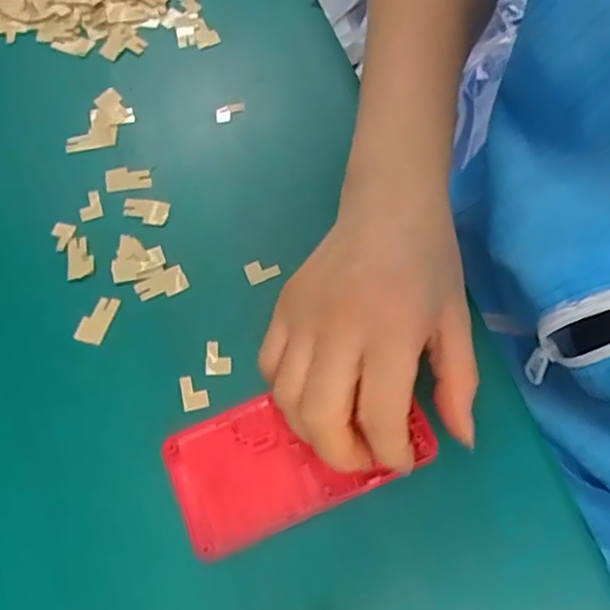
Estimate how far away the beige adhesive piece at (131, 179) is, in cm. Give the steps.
Opposite edges: (105, 181), (151, 176)
Actual size ≈ 2.8 cm
Size in pixels = sqrt((151 - 105)^2 + (181 - 176)^2) = 46 px
Focal length ≈ 640 px
Depth = focal length * actual size / size in pixels = 640 * 2.8 / 46 = 39.0 cm
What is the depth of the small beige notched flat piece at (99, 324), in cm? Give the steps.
Opposite edges: (108, 298), (84, 344)
Actual size ≈ 2.8 cm
Size in pixels = sqrt((108 - 84)^2 + (344 - 298)^2) = 52 px
Depth = focal length * actual size / size in pixels = 640 * 2.8 / 52 = 34.5 cm
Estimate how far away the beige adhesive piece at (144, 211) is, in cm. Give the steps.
Opposite edges: (123, 208), (169, 215)
Actual size ≈ 2.7 cm
Size in pixels = sqrt((169 - 123)^2 + (215 - 208)^2) = 47 px
Depth = focal length * actual size / size in pixels = 640 * 2.7 / 47 = 36.8 cm
